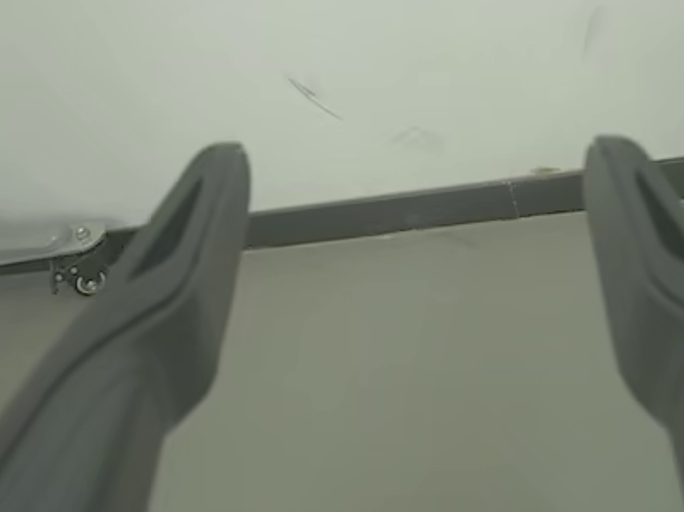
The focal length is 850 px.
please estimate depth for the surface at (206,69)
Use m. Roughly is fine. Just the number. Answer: 0.81
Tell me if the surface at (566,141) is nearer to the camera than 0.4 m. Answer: nope
